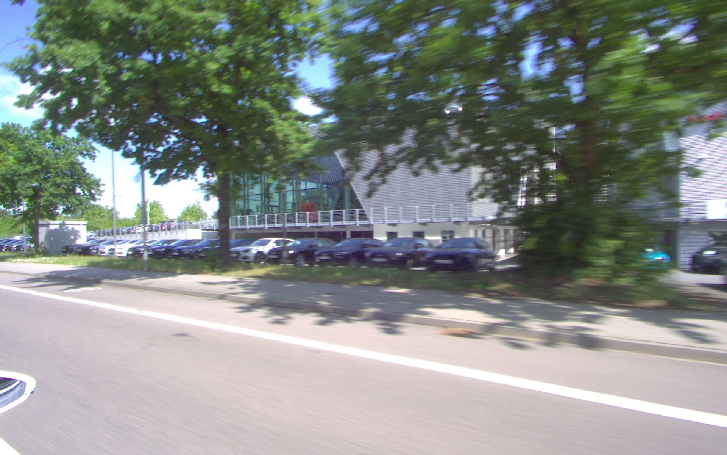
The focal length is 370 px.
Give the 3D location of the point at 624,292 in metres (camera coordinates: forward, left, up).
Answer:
(7.46, -5.22, -1.12)

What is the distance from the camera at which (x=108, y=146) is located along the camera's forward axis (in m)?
14.4

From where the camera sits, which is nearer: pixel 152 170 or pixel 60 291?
pixel 60 291

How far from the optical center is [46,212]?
27.0 meters

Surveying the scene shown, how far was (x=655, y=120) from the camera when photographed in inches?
189

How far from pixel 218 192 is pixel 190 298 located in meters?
6.10

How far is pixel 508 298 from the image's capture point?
26.0ft

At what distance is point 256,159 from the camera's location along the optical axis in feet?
43.2

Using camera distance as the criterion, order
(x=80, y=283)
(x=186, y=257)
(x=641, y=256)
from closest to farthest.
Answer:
(x=641, y=256) < (x=80, y=283) < (x=186, y=257)

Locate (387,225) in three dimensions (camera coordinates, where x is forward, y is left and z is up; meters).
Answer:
(32.18, -2.08, 0.71)

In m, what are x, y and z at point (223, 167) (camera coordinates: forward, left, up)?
(12.97, 4.90, 2.26)

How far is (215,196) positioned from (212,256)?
2.50m

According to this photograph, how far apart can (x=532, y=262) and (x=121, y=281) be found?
12.8 metres

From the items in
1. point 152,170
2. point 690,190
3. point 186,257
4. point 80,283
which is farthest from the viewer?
point 690,190

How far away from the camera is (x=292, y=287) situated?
10.2 meters

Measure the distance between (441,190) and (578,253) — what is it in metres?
21.5

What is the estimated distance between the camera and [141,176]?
56.6ft

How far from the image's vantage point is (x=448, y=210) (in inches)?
1146

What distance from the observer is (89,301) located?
9.33 m

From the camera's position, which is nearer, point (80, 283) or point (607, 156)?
point (607, 156)

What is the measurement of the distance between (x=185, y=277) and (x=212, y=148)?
4.68m

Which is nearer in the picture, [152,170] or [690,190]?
[152,170]

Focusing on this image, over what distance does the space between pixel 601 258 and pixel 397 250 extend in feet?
24.6
